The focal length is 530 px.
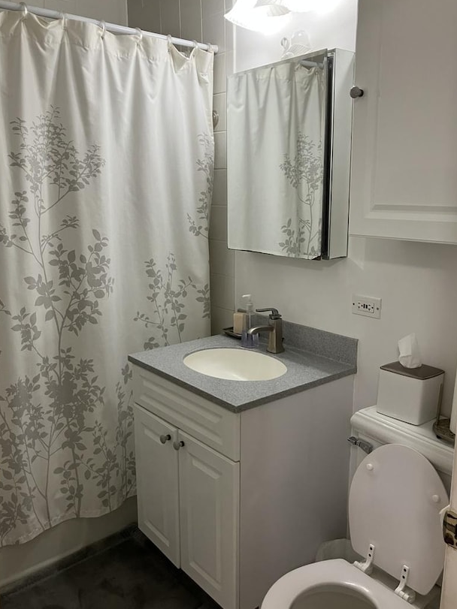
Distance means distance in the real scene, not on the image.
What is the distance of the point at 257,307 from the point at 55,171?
0.94 m

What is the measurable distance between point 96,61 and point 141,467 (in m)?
1.51

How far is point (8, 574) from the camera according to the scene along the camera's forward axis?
203 centimetres

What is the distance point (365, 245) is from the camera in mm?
1725

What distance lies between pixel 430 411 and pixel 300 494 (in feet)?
1.70

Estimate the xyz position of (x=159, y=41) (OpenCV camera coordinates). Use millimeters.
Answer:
(-263, -1005, 2024)

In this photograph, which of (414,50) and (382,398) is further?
(382,398)

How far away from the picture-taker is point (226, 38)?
2119 millimetres

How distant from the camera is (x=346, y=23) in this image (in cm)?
167

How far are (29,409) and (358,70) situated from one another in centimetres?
157

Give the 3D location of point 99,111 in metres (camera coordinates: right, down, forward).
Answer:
(-0.47, -0.70, 1.91)

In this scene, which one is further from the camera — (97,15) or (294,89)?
(97,15)

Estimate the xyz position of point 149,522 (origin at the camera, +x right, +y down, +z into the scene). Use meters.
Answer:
(-0.31, 0.85, 2.06)

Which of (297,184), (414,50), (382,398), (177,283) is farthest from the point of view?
(177,283)

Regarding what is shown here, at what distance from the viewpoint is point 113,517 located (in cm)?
228

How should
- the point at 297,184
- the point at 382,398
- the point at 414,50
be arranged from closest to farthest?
1. the point at 414,50
2. the point at 382,398
3. the point at 297,184

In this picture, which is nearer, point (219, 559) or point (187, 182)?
point (219, 559)

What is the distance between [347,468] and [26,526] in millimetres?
1221

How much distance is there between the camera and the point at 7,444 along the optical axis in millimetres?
1908

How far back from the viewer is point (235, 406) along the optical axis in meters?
1.51

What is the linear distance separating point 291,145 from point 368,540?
1298mm

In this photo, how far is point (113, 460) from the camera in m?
2.18

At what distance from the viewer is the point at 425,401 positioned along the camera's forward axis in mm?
1491
